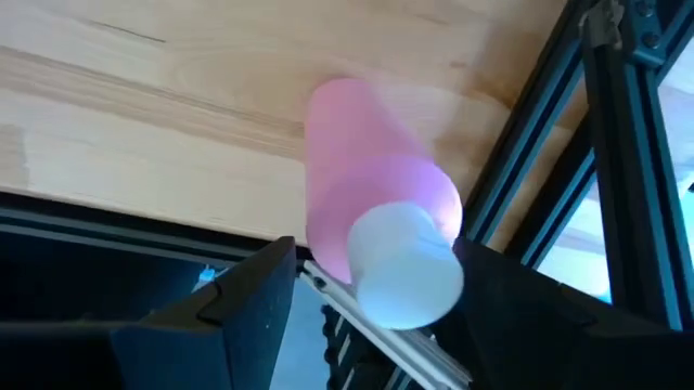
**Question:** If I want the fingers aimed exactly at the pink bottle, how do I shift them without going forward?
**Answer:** 0.000 m to the right and 0.019 m up

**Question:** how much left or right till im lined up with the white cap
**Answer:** 0.004 m to the right

